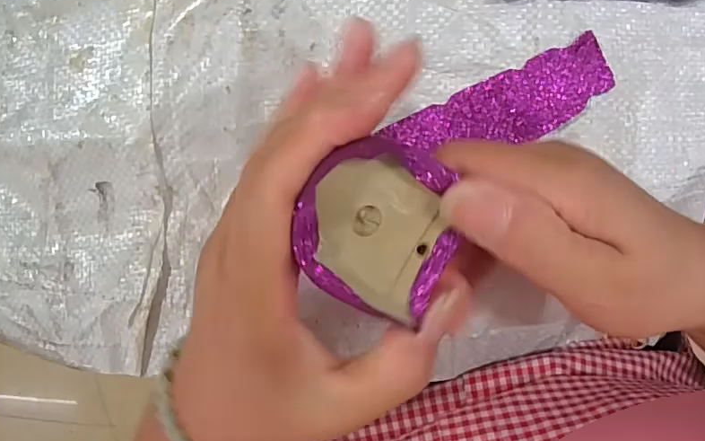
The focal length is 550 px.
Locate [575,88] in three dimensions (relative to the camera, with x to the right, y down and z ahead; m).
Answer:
(0.111, -0.068, 0.258)

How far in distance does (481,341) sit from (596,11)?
183mm

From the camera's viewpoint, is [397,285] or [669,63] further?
[669,63]

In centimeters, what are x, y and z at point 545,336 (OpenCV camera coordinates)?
(10.3, 6.2, 27.7)

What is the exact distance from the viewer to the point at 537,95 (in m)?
0.260

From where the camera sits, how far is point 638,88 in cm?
25.3

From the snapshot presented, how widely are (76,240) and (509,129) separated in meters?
0.247

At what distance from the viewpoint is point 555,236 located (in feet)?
0.522

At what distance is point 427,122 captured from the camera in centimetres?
26.6

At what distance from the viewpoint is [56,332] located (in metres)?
0.288

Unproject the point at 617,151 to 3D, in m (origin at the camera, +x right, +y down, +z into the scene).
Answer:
(0.134, -0.036, 0.256)

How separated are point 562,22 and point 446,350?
0.584 feet

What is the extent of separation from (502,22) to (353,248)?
6.27 inches

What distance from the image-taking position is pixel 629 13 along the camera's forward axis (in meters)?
0.249

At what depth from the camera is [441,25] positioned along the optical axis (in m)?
0.257

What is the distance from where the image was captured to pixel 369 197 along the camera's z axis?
160 millimetres

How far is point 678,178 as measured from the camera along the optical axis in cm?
25.2

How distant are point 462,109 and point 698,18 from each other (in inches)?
5.78

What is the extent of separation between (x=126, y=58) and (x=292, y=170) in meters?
0.169
